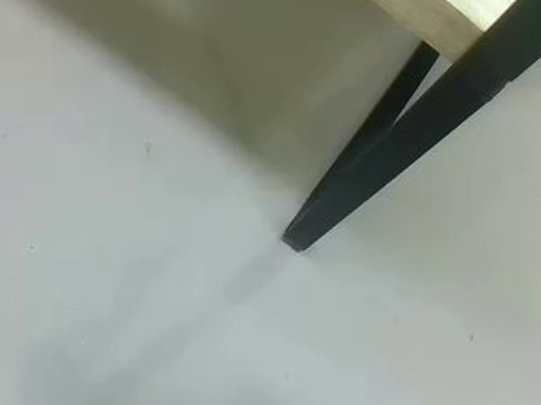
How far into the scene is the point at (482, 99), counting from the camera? 13.5 cm.
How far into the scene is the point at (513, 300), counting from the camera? 29.2 cm.
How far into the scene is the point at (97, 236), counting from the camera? 25.5 cm.
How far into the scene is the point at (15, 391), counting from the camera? 23.1 cm.
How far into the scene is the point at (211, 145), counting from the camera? 27.6 cm.
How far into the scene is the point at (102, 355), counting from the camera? 24.3 cm.
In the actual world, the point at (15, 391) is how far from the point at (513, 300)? 22.7 cm.
